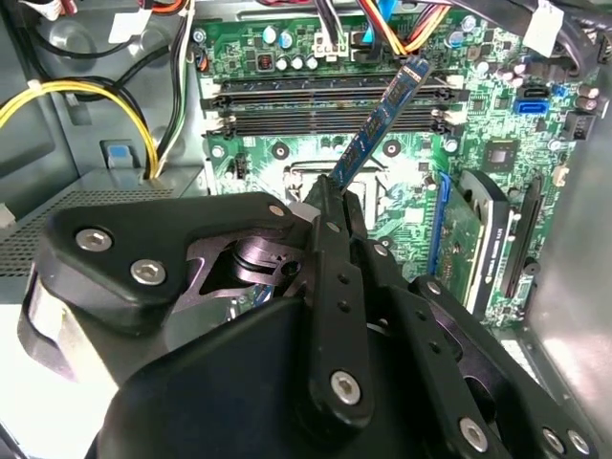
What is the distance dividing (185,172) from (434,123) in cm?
17.1

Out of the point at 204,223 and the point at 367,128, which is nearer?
the point at 204,223

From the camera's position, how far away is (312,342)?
73 millimetres

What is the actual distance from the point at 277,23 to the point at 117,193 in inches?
5.73

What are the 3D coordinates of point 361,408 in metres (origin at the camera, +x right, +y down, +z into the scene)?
(0.010, 0.031, 0.063)

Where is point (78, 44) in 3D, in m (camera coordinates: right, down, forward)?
(-0.147, -0.118, 0.243)

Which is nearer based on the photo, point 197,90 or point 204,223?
point 204,223

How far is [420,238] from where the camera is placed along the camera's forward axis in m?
0.29

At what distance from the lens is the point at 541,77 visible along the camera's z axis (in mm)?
203

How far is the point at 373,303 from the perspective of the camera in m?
0.11

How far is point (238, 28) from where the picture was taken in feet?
0.73

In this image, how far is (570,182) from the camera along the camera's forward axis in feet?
0.83

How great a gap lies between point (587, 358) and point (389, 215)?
159 mm

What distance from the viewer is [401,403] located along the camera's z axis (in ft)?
0.25

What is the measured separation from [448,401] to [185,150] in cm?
24.8

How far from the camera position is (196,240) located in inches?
3.56
